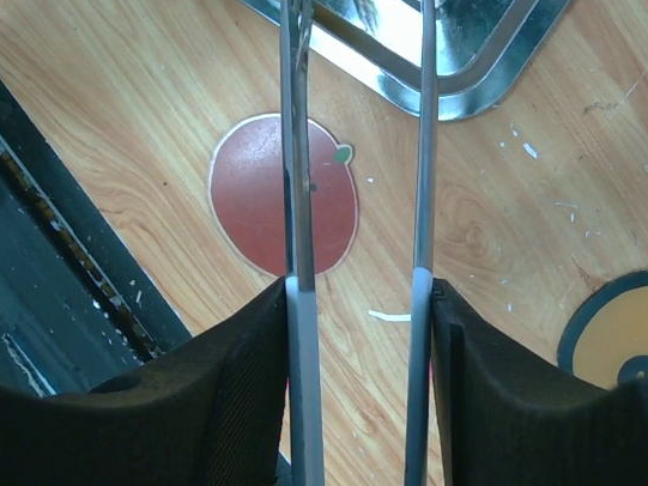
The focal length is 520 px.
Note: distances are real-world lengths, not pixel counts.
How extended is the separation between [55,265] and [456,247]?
23.5 centimetres

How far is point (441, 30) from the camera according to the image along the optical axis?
23.0 cm

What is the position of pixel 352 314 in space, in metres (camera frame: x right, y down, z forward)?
(0.016, 0.038, 0.278)

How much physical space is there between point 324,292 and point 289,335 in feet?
0.514

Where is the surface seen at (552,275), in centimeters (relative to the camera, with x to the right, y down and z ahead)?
(11.3, 1.6, 24.3)

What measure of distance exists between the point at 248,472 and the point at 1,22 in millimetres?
305

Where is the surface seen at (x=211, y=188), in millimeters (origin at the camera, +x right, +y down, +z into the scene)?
(-59, -29, 282)

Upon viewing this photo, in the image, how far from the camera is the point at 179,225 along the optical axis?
0.964 feet

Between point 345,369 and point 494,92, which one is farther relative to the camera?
point 345,369

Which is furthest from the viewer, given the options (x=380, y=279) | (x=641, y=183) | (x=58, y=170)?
(x=58, y=170)

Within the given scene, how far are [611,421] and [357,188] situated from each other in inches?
9.11

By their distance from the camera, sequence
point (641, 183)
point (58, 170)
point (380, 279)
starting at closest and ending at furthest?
1. point (641, 183)
2. point (380, 279)
3. point (58, 170)

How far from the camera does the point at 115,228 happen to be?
1.002 ft

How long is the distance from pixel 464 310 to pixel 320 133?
16.3cm

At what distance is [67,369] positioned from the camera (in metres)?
0.338

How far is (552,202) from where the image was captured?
0.771 feet

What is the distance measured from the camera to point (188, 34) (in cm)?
26.6

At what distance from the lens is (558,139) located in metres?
0.227

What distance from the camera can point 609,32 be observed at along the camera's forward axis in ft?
0.691

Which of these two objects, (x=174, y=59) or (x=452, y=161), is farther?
(x=174, y=59)

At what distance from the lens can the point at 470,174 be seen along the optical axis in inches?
9.56

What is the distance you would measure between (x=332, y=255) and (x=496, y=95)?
0.115m

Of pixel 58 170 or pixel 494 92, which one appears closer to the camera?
pixel 494 92
